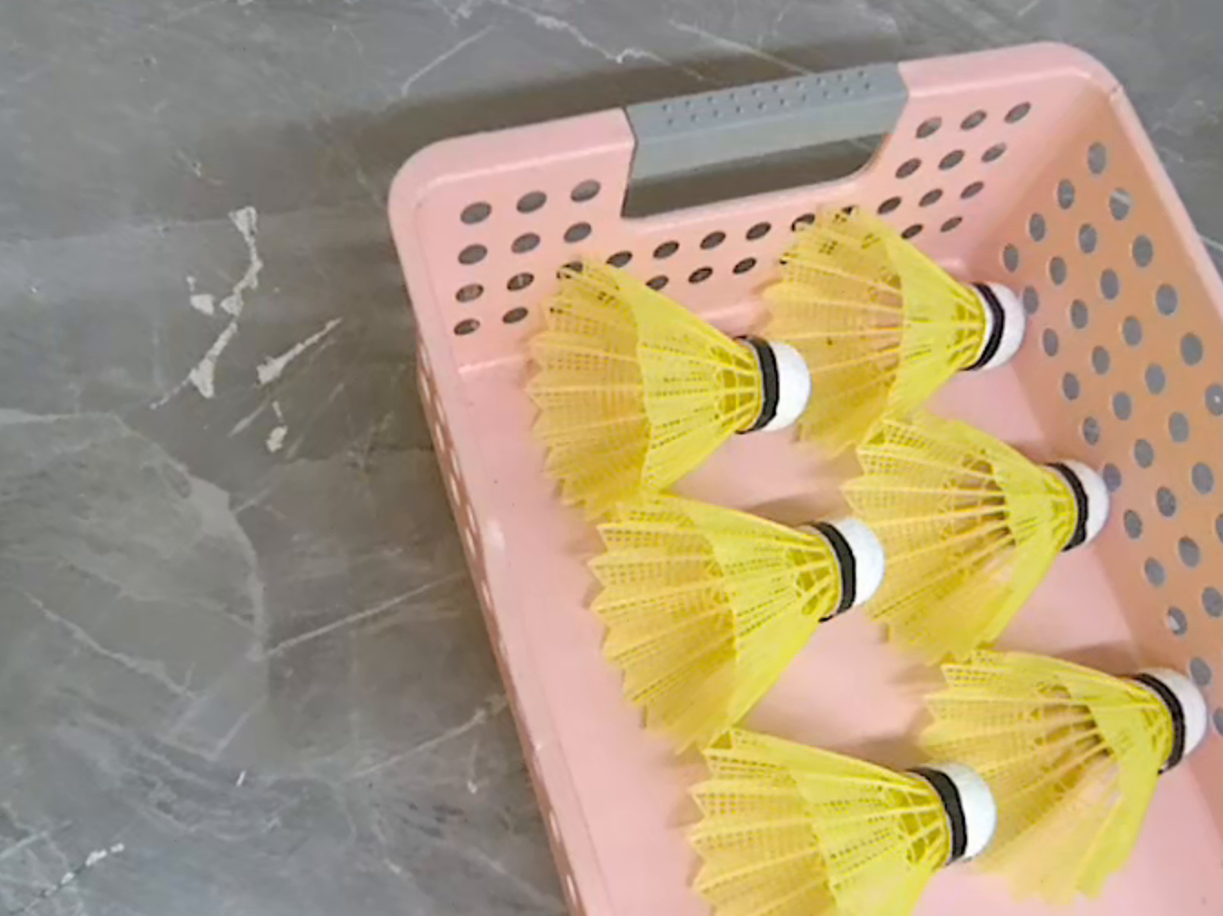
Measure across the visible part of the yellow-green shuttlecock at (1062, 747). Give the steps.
Physical size ≈ 6.0 cm
Edges: (1044, 900), (1072, 664)
Size in the image = √((1072 - 1044)² + (900 - 664)²) = 238 px
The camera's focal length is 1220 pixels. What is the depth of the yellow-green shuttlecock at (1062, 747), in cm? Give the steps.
Distance from the camera = focal length × physical size / size in the image = 1220 × 6.0 / 238 = 30.8 cm
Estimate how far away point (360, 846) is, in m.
0.32
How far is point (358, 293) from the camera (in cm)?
36.7
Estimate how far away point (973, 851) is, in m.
0.32
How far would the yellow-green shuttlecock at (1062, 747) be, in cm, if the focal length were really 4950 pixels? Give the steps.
Distance from the camera = focal length × physical size / size in the image = 4950 × 6.0 / 238 = 124.8 cm
